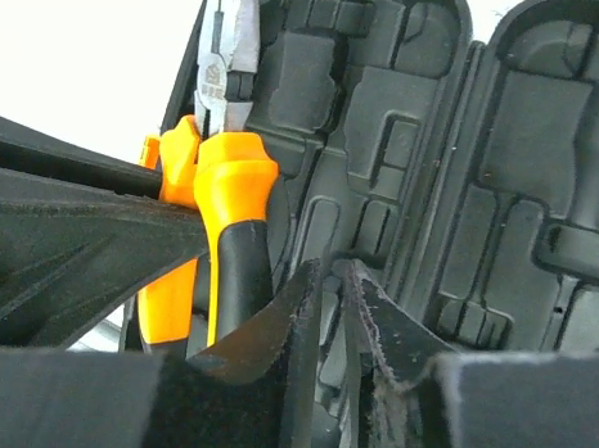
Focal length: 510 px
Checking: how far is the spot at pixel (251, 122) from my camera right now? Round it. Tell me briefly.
Close to 11 inches.
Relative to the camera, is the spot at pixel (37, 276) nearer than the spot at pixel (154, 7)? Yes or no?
Yes
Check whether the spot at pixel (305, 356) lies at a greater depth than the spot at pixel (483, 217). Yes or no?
No
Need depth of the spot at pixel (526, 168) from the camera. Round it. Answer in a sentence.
It's about 9 inches away.
